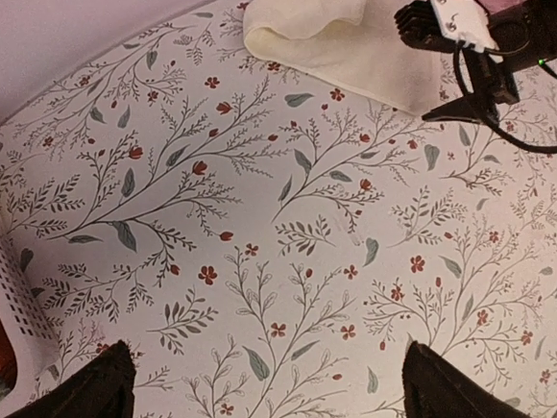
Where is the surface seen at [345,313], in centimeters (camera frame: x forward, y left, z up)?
(28.0, -6.0, -9.4)

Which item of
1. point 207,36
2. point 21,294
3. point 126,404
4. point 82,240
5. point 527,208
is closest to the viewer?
point 126,404

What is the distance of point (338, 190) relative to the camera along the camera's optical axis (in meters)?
0.314

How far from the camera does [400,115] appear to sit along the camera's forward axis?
0.345 meters

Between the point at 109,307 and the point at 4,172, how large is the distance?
0.231 m

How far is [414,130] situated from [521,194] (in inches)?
6.32

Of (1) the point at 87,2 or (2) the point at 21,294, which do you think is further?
(1) the point at 87,2

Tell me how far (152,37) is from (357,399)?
18.74 inches

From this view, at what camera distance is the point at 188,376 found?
10.13 inches

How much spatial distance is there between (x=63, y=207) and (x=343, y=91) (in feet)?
1.096

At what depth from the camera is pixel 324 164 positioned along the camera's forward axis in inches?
12.67

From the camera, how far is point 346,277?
290 millimetres

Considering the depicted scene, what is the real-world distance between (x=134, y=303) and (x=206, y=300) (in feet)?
0.226

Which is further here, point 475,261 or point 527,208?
point 527,208

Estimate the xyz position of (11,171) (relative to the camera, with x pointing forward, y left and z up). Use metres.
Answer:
(0.307, 0.328, 0.044)

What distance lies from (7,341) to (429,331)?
0.368 metres

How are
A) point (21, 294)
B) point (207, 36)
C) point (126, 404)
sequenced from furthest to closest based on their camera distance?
point (207, 36) > point (21, 294) > point (126, 404)

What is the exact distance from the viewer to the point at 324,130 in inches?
13.15

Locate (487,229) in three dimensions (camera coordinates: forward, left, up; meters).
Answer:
(0.308, -0.228, -0.023)

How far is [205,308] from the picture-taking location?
276mm

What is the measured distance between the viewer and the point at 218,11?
0.387 m

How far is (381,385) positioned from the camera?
0.260 meters

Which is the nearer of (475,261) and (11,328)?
(11,328)
